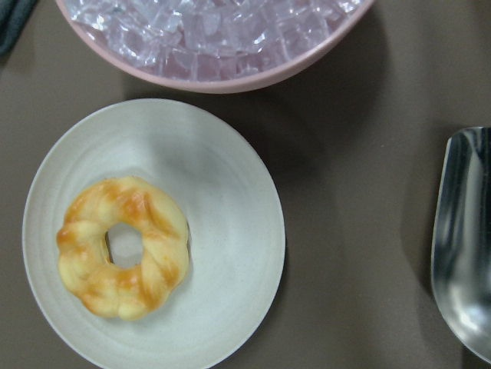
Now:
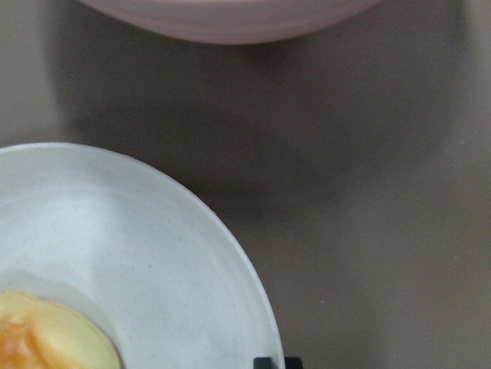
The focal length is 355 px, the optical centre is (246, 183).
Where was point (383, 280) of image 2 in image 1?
[329, 232]
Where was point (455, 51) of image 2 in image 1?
[380, 89]
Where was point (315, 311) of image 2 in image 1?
[286, 249]
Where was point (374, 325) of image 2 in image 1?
[322, 260]
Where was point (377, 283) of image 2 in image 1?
[324, 234]
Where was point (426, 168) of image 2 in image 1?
[359, 163]
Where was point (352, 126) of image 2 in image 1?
[312, 136]
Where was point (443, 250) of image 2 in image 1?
[368, 215]
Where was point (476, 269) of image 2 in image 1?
[389, 228]
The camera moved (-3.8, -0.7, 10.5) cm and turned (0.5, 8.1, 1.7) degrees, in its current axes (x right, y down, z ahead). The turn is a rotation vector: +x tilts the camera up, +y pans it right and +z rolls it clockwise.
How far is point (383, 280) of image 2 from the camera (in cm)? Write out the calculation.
Match in image 1: (329, 232)
Lens distortion: small
With the camera's turn undone = (329, 232) rotated by (-0.5, -8.1, -1.7) degrees = (279, 232)
Shift in x = 279 - 383 = -104 px
Pixels from centre = 279 - 246 = 33 px
Depth = (focal length × move right - pixels from centre × move ahead) / shift = (355 × (-3.8) - 33 × 10.5) / (-104) = (-1349 - 346.5) / (-104) = -1695.5 / (-104) = 16.3 cm
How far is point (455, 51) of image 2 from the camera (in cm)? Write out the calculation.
Match in image 1: (380, 89)
Lens distortion: small
With the camera's turn undone = (380, 89) rotated by (-0.5, -8.1, -1.7) degrees = (322, 93)
Shift in x = 322 - 455 = -133 px
Pixels from centre = 322 - 246 = 76 px
Depth = (focal length × move right - pixels from centre × move ahead) / shift = (355 × (-3.8) - 76 × 10.5) / (-133) = (-1349 - 798) / (-133) = -2147 / (-133) = 16.1 cm
